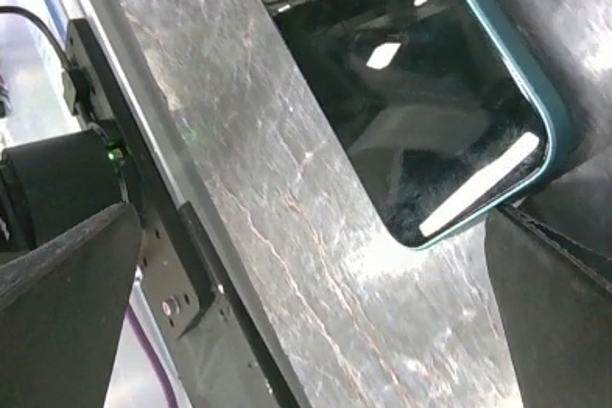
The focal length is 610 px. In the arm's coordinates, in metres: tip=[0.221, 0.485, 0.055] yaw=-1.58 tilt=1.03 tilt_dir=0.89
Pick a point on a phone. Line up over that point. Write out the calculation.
Phone: at (444, 114)
Where the gripper would land: (401, 186)
Offset right in the image: about 0.014 m
Offset up in the image: about 0.024 m
Image right, in the arm's axes = (cos(yaw), sin(yaw)) = (cos(-1.58), sin(-1.58)) = (-0.009, -1.000)
Image up, in the arm's axes = (-sin(yaw), cos(yaw)) = (1.000, -0.009)
Move = offset right * image right + offset up * image up = 0.014 * (-0.009, -1.000) + 0.024 * (1.000, -0.009) = (0.024, -0.014) m
Target = tip + move = (0.221, 0.485) + (0.024, -0.014) = (0.245, 0.471) m
Distance to move = sqrt(0.024^2 + (-0.014)^2) = 0.028 m
Lined up to begin with (within 0.02 m)? 0.028 >= 0.02, so no
